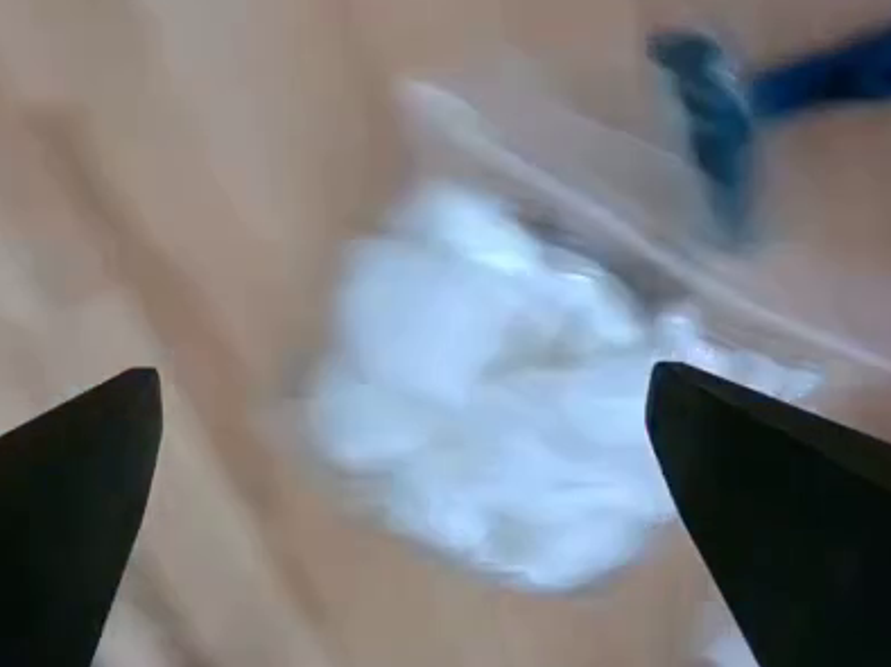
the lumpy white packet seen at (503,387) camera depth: 5.3 inches.
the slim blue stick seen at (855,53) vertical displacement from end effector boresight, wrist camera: Up 1.9 inches.
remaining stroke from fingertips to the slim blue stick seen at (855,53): 0.9 inches.
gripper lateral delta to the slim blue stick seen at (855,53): Right 2.7 inches.
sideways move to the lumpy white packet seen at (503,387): Right 0.7 inches.
